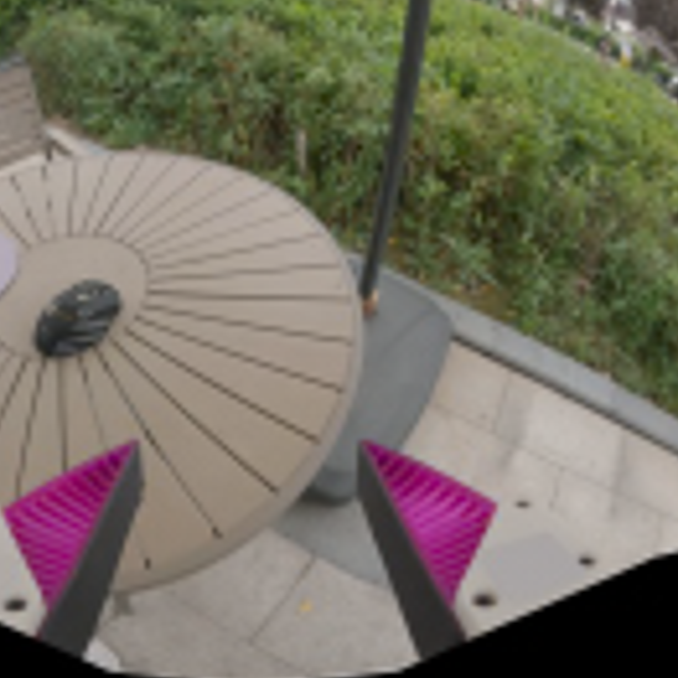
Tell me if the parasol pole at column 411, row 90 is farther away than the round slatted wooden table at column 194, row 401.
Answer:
yes
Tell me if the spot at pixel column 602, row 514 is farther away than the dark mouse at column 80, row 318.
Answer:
yes
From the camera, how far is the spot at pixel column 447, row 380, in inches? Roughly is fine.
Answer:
64 in
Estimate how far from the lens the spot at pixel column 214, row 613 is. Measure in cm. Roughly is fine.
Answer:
99 cm
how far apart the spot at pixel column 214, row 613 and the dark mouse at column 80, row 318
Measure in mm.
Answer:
911 mm
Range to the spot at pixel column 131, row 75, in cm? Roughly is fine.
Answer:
200 cm
